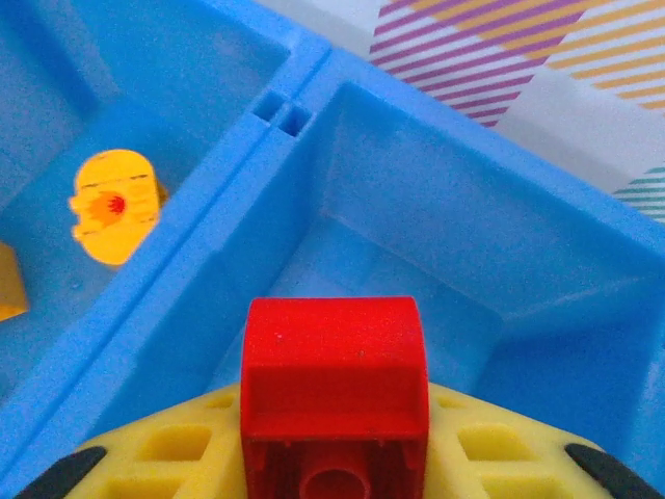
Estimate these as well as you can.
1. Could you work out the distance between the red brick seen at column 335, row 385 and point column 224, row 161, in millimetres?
87 millimetres.
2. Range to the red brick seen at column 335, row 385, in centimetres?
6.8 centimetres.
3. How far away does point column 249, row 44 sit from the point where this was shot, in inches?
5.9 inches.
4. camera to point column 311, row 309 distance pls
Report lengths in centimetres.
7.6 centimetres.
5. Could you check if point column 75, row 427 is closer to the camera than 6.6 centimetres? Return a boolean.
False
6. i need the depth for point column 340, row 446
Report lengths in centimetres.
7.2 centimetres.
